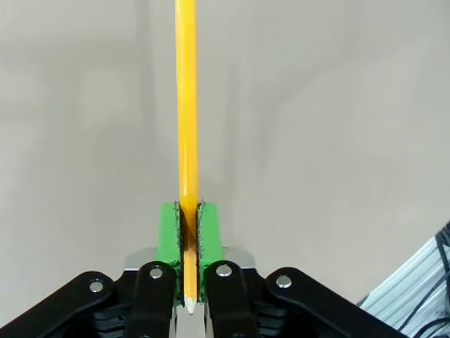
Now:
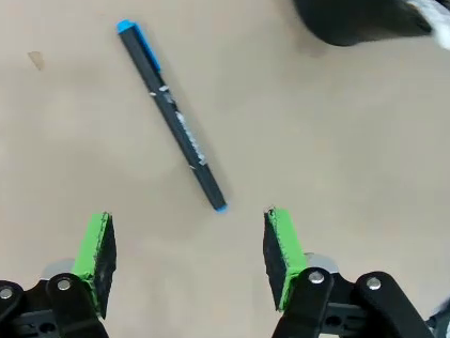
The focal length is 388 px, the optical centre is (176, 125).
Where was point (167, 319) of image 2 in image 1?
[286, 51]
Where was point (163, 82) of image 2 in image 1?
out of view
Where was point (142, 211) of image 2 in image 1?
out of view
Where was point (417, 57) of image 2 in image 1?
out of view
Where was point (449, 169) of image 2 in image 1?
out of view
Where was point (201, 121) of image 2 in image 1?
out of view
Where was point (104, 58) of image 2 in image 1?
out of view
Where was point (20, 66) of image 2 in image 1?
out of view
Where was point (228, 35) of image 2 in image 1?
out of view
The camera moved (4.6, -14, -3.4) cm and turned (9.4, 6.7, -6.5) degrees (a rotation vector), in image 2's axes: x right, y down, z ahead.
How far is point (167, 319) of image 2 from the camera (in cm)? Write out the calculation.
Same point in image 1: (286, 51)
Lens distortion: too large to triangulate
Depth: about 25.5 cm
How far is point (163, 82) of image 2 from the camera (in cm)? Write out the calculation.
Same point in image 1: out of view, so can't triangulate
Depth: about 22.8 cm
